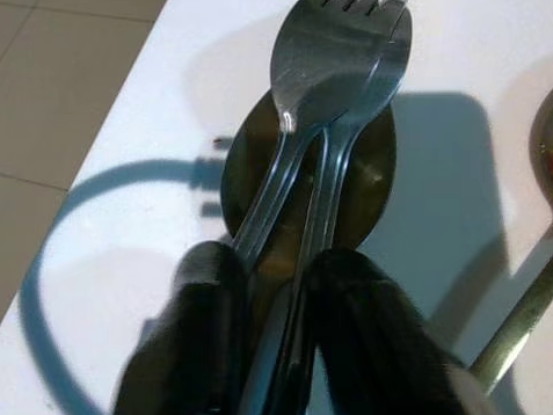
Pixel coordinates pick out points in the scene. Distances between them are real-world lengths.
point <249, 348> ↔ point <67, 289> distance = 0.056 m
lens-to-point <249, 348> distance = 0.101 m
measured distance point <46, 290> to point <492, 111> = 0.132 m
Euclidean distance point <510, 298> to point <372, 227> = 0.035 m
closer: point <492, 111> or point <510, 298> = Point <510, 298>
sensor-to-point <27, 375> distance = 0.112 m
